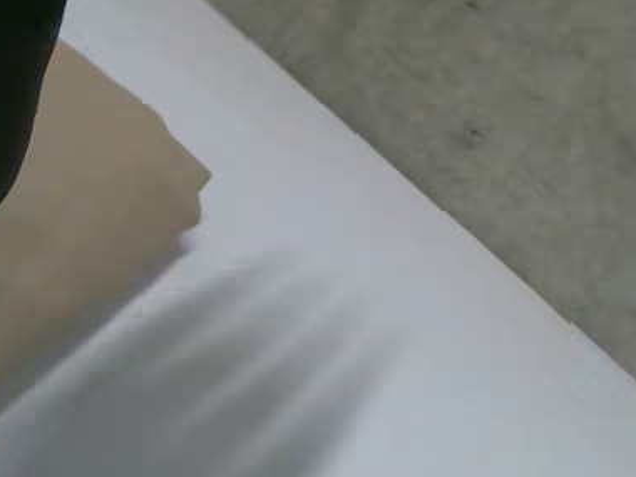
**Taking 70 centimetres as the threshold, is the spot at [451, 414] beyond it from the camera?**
no

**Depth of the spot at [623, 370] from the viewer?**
about 61.2 centimetres

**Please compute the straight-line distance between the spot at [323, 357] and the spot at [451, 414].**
about 8.7 centimetres

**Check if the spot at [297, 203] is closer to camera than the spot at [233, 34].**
yes

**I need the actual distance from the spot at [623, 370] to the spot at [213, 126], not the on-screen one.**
about 43.7 centimetres

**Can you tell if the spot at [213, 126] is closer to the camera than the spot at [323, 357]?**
no

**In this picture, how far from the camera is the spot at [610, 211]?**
about 58.5 centimetres

